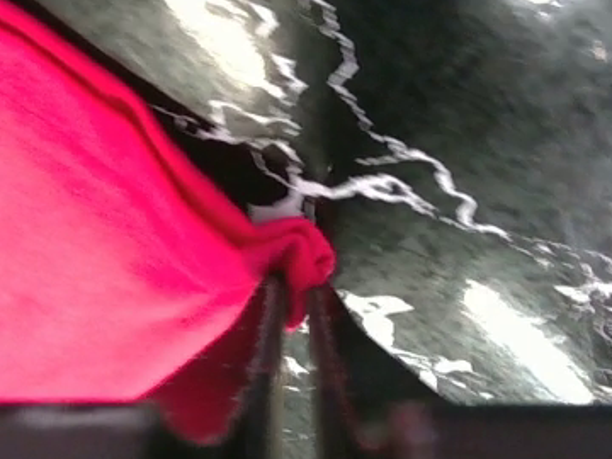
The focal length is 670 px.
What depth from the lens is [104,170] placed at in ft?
0.44

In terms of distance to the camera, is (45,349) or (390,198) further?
(45,349)

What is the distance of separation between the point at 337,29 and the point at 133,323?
0.09m

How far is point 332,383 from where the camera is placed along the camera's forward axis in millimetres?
88

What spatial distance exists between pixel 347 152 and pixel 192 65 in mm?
33

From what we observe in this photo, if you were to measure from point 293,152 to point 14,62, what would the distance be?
0.05m

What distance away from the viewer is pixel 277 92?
0.12 meters

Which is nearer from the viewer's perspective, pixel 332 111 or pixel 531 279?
pixel 332 111

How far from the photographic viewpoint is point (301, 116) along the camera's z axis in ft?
0.40

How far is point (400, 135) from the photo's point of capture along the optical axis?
0.405 feet

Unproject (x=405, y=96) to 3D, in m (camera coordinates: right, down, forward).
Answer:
(0.018, -0.024, 0.118)

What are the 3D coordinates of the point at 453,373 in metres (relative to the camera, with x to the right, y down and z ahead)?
(0.036, 0.035, 0.166)

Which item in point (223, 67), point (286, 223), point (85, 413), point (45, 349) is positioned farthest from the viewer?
point (45, 349)

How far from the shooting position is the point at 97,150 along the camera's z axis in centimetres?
13.1

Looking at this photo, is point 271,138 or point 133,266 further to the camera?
point 133,266

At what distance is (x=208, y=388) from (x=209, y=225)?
0.06 metres

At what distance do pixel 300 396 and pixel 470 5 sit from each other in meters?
0.11

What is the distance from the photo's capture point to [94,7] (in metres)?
0.11

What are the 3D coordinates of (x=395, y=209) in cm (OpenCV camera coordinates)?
(1.8, -0.4, 13.5)

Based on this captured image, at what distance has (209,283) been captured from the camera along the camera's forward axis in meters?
0.15

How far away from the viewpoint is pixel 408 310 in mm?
153

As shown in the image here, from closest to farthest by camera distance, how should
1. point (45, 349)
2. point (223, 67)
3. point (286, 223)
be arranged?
point (223, 67), point (286, 223), point (45, 349)

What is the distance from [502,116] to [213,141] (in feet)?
0.18
